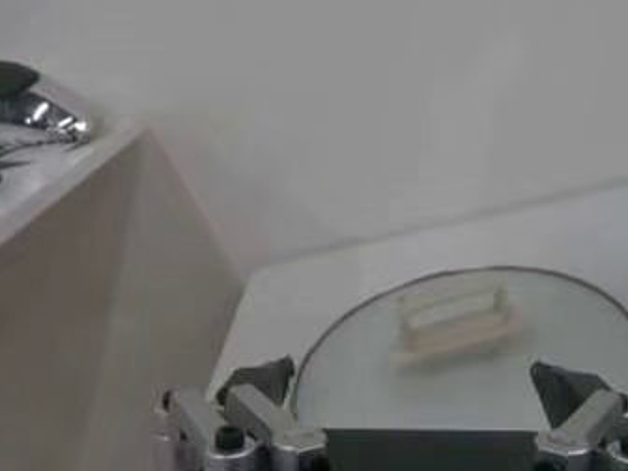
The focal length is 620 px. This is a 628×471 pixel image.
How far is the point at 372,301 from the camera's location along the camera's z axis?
599mm

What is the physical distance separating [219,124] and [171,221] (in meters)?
0.137

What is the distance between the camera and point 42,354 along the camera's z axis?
85.2 cm

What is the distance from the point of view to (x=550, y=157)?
676 millimetres

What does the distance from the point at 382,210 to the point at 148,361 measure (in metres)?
0.375

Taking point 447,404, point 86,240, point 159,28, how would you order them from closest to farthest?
point 447,404 < point 159,28 < point 86,240

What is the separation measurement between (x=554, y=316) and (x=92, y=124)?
0.492m

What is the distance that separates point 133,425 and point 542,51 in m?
0.721

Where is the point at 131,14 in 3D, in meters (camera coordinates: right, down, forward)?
(-0.186, -0.229, 0.657)

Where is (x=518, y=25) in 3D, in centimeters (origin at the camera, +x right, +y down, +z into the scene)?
(21.5, -22.1, 61.8)

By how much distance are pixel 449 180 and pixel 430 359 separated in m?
0.269

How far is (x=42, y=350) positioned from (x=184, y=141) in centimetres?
35.6

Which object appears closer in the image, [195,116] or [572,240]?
[572,240]

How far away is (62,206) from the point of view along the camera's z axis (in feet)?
2.493

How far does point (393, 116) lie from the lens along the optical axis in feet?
2.214

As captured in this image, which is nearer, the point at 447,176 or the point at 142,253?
the point at 447,176

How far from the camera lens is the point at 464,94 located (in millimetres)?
656

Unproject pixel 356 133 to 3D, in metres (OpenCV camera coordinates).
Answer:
(0.049, -0.114, 0.688)

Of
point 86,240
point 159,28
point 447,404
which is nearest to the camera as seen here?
point 447,404

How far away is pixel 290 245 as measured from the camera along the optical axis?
2.486 ft

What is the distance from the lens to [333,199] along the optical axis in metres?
0.725

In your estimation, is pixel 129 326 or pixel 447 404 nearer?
pixel 447 404

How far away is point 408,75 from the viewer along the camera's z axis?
2.144 ft
